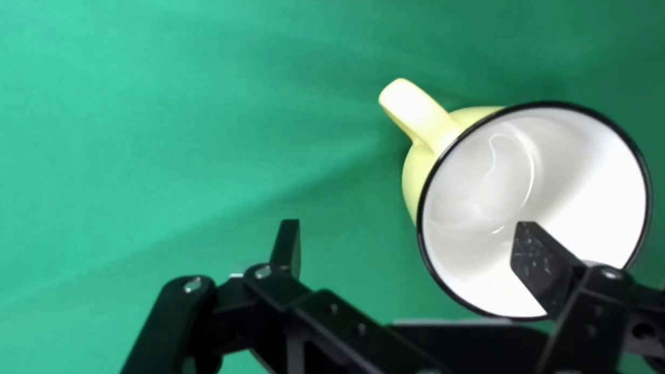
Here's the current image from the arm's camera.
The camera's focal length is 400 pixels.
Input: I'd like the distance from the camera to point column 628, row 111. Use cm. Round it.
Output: Roughly 23cm
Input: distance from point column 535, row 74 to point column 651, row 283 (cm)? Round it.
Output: Roughly 16cm
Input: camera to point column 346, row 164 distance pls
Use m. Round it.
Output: Roughly 0.24m
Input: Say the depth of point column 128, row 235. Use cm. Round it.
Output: Roughly 26cm
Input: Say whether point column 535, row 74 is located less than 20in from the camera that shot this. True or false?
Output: True
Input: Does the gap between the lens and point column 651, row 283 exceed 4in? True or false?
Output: True
